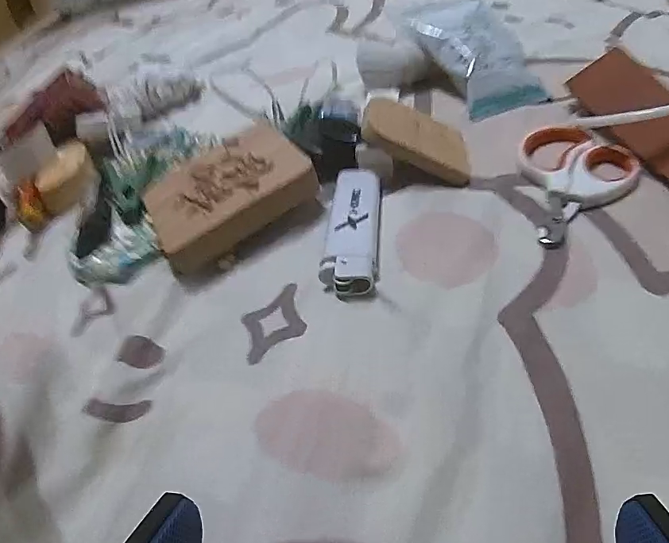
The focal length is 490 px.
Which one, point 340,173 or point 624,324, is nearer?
point 624,324

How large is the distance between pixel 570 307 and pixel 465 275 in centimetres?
4.2

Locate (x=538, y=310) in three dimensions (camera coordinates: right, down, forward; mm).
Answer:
(73, 13, 167)

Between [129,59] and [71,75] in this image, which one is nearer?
[71,75]

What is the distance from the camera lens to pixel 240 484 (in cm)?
14.0

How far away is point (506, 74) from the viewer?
277 mm

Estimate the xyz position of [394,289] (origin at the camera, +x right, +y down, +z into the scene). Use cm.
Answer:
(2.3, 0.7, 18.6)

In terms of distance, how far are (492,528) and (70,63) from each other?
29.60 inches

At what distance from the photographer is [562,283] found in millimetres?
174

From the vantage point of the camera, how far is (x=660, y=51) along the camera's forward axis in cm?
32.1

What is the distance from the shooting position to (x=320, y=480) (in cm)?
13.6

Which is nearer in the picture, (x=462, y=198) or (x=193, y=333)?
(x=193, y=333)

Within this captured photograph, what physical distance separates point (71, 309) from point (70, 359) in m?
0.034

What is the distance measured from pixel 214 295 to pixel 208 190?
0.052 metres

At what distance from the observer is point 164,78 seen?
344 mm

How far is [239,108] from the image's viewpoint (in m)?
0.326

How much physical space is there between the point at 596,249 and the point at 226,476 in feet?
0.549

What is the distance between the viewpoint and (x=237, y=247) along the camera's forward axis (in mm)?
223

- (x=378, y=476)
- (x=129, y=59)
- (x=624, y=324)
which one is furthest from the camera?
(x=129, y=59)

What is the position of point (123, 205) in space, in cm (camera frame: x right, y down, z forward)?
(-11.5, -3.9, 25.0)

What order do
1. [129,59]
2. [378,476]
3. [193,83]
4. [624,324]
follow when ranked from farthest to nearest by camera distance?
[129,59] → [193,83] → [624,324] → [378,476]

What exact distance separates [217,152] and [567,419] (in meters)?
0.203

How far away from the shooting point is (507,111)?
279mm
